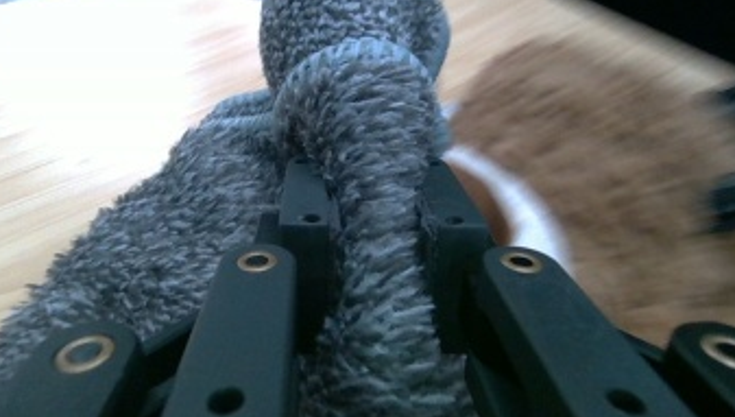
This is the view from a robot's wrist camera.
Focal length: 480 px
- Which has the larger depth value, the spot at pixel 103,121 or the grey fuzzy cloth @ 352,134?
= spot at pixel 103,121
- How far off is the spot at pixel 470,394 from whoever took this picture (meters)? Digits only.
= 0.080
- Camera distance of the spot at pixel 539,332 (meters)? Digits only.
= 0.063
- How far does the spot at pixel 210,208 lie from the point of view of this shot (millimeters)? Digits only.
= 123
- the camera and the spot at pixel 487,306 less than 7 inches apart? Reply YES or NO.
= YES
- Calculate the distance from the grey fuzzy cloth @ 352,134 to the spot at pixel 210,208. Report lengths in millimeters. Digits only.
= 48
